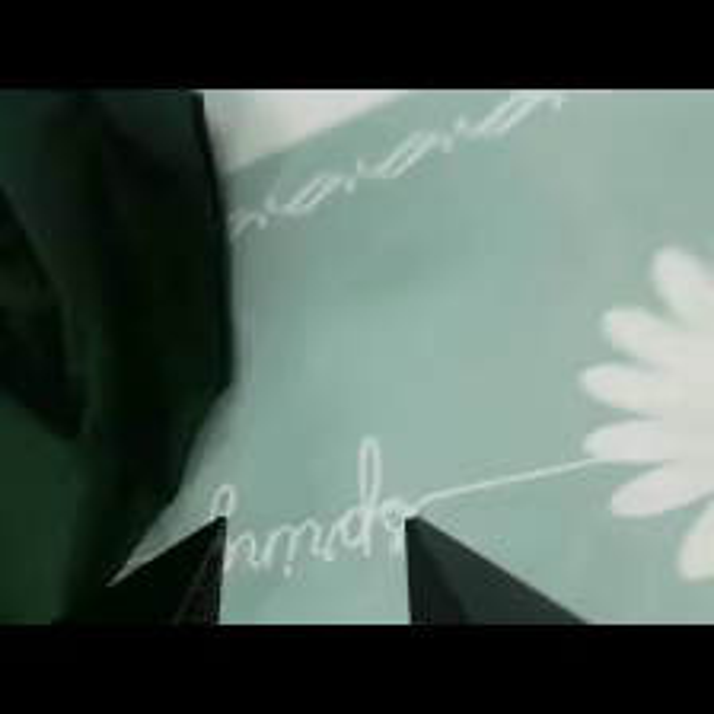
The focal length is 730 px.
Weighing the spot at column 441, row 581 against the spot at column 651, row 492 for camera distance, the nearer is the spot at column 441, row 581.
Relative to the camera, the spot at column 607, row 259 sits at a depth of 22.7 centimetres.
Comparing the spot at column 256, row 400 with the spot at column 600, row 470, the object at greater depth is the spot at column 256, row 400.
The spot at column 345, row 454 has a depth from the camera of 27.7 centimetres.
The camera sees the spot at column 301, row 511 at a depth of 29.1 centimetres.
